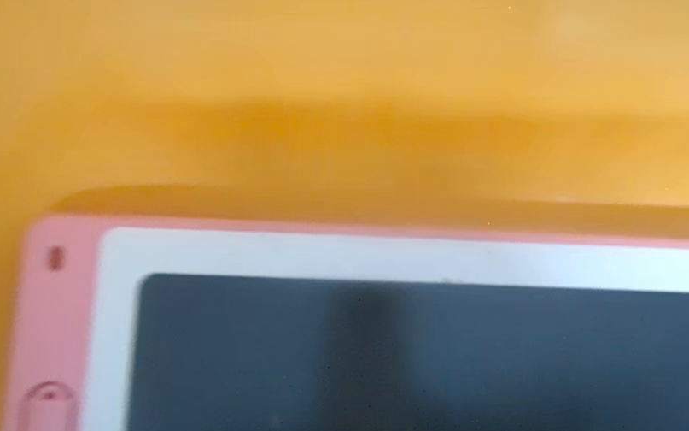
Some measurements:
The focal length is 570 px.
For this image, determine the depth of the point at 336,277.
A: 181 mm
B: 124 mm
B
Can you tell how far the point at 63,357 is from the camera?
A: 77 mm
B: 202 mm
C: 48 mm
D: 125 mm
D
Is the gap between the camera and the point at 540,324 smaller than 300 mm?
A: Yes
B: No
A
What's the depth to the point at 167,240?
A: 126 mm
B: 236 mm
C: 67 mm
A
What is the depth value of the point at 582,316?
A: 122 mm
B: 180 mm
A
